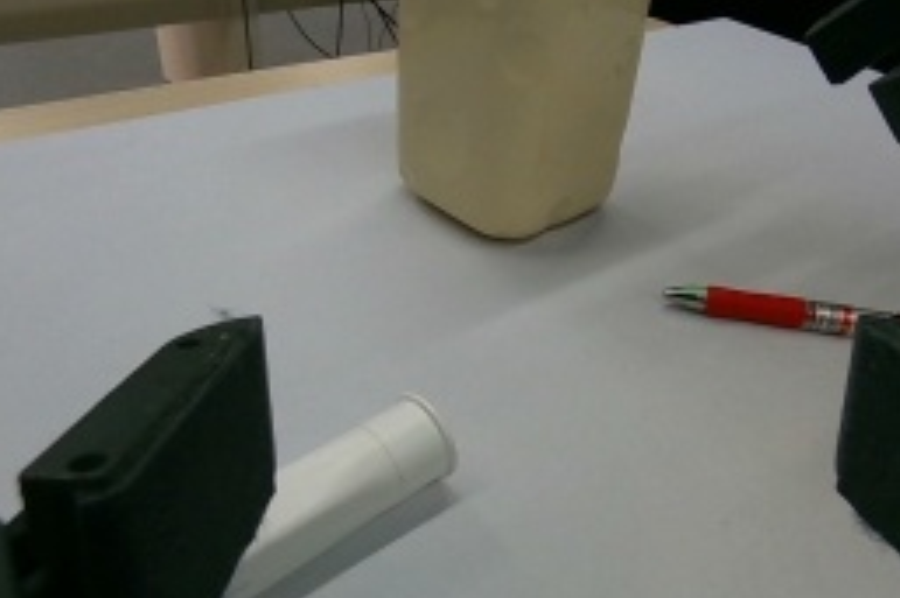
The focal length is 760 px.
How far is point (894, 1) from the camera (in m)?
0.27
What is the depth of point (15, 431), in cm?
22.6
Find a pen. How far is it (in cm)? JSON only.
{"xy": [824, 316], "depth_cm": 29.9}
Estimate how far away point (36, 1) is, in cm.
141.1
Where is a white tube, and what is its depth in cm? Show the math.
Location: (358, 473)
Opposite edges: (295, 463), (342, 537)
Size in pixels = √((342 − 295)² + (537 − 463)²) = 88 px
Actual size ≈ 2.3 cm
Depth = focal length × actual size ÷ size in pixels = 760 × 2.3 ÷ 88 = 19.9 cm
